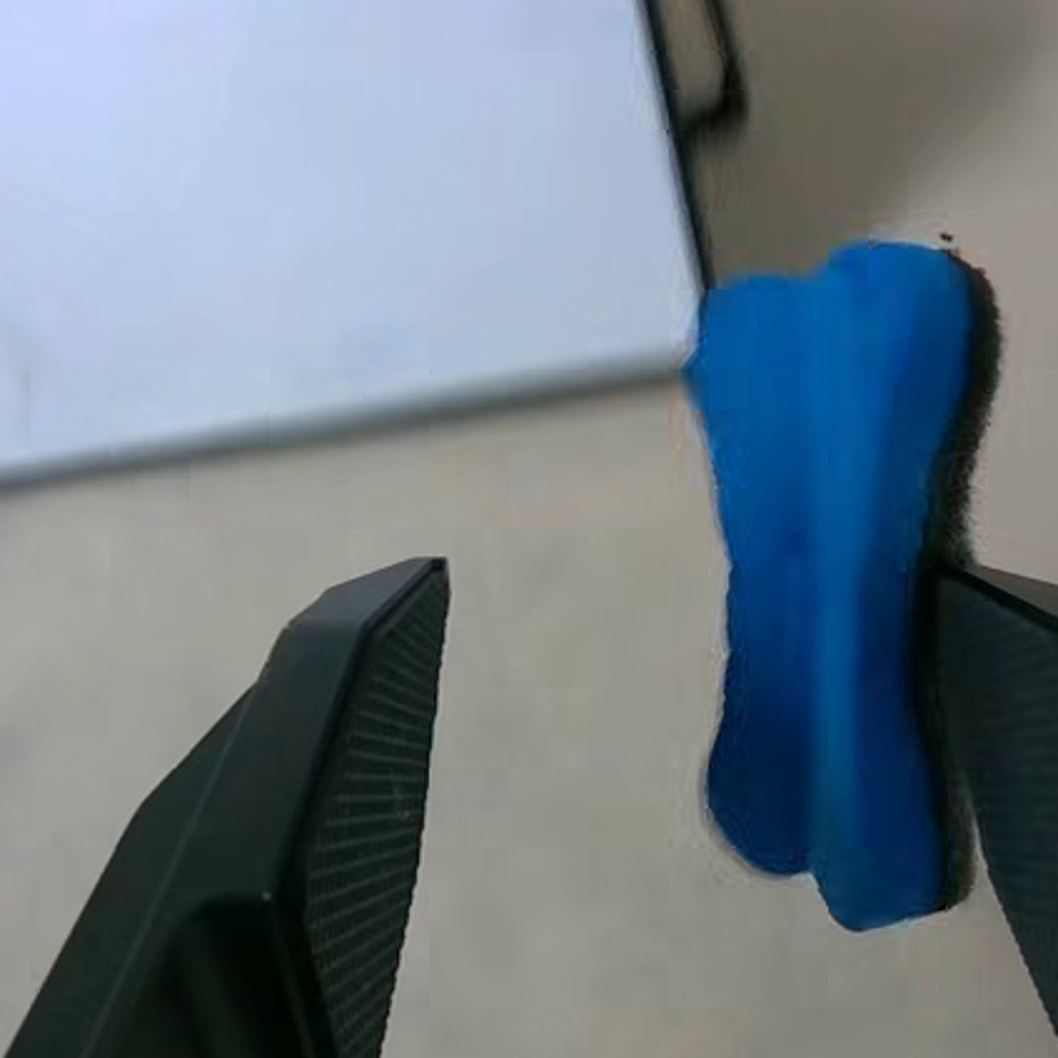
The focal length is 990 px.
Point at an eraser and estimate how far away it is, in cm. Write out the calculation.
Pixel: (827, 577)
Opposite edges: (844, 248), (844, 926)
Size in pixels = 926 − 248 = 678 px
True size ≈ 6.8 cm
Depth = focal length × true size ÷ size in pixels = 990 × 6.8 ÷ 678 = 9.9 cm
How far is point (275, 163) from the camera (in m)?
0.222
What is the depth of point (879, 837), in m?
0.096
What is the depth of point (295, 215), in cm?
22.8
